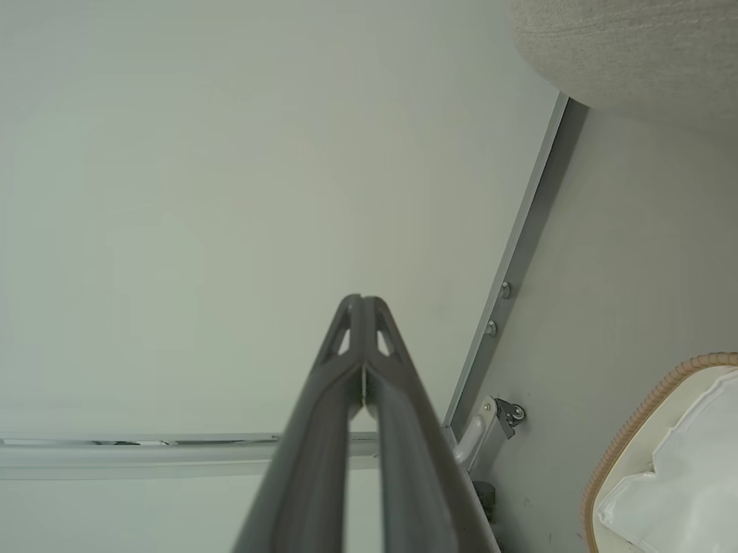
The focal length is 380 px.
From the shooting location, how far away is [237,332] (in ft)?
2.409

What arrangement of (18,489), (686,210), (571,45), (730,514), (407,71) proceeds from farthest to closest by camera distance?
(18,489)
(407,71)
(686,210)
(730,514)
(571,45)

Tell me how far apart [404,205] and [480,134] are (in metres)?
0.167

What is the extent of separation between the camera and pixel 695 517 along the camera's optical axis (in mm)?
379

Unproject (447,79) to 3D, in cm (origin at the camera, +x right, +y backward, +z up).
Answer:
(11.9, -57.3, 30.1)

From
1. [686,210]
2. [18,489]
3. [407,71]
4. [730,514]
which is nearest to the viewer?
[730,514]

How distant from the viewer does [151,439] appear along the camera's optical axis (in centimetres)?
83.9

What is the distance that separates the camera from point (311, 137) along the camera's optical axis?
0.585m

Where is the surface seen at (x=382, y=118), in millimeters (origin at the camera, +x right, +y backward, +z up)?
(21, -588, 247)

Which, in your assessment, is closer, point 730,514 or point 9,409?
point 730,514

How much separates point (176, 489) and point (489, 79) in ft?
3.035

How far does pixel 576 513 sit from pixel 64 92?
1022mm

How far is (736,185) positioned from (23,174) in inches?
37.61

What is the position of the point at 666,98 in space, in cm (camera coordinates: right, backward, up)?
(17.8, -22.5, 10.7)

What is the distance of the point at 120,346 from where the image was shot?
2.309 feet

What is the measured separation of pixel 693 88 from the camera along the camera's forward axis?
197 mm

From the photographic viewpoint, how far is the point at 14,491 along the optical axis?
0.656m

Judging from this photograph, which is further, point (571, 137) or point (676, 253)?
point (571, 137)

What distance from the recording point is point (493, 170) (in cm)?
65.6

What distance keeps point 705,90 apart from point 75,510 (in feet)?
3.384

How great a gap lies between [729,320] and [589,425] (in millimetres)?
273

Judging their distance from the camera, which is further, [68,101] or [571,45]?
[68,101]

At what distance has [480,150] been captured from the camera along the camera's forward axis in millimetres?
635
